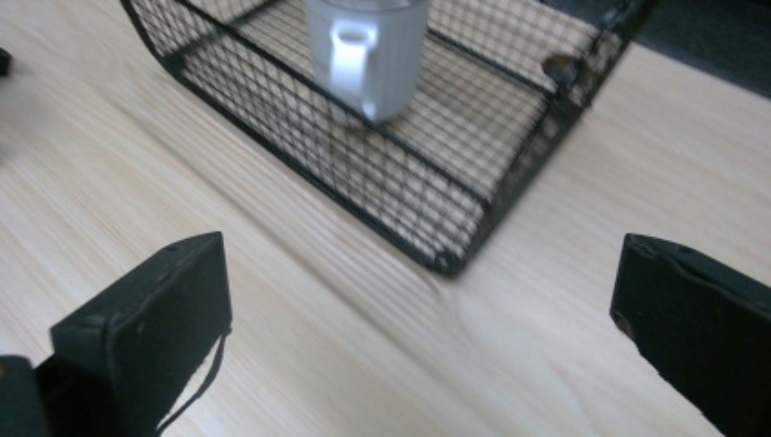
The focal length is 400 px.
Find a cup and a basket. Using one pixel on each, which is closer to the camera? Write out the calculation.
Cup: pixel (368, 55), depth ≈ 24.0 cm
Basket: pixel (510, 172), depth ≈ 17.0 cm
Depths: 17.0 < 24.0
Closer: basket
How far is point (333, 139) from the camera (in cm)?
31.4
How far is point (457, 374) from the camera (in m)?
0.23
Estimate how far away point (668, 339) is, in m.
0.07
